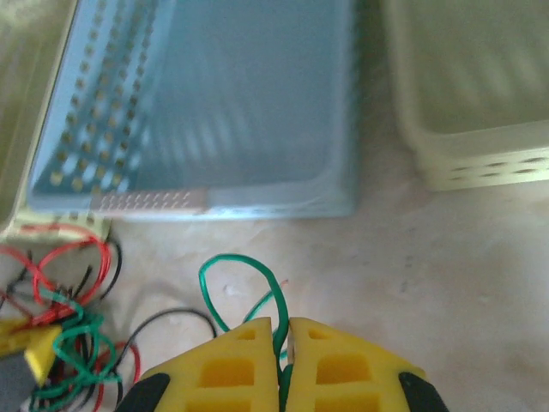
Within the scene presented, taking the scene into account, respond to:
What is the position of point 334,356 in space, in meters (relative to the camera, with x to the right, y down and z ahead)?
(0.013, 0.031, 0.071)

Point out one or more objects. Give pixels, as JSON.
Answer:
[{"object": "thin green wire", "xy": [232, 257]}]

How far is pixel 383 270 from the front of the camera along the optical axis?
0.199m

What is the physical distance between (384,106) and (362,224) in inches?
3.23

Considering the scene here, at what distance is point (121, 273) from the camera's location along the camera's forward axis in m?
0.279

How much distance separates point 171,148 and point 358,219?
0.170m

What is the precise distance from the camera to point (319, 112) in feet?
0.790

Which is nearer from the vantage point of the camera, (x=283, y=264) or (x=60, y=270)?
(x=283, y=264)

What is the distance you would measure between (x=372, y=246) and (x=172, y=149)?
7.21 inches

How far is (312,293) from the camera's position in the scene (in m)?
0.213

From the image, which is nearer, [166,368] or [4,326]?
[166,368]

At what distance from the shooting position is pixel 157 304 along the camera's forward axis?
0.257m

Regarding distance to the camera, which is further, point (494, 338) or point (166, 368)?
point (494, 338)

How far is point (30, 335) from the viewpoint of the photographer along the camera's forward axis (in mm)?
244

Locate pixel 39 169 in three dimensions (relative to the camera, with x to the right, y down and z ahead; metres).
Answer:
(-0.157, -0.027, 0.223)

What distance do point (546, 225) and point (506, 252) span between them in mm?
24

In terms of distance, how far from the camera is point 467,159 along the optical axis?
0.121 m

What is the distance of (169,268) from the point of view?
0.858 feet
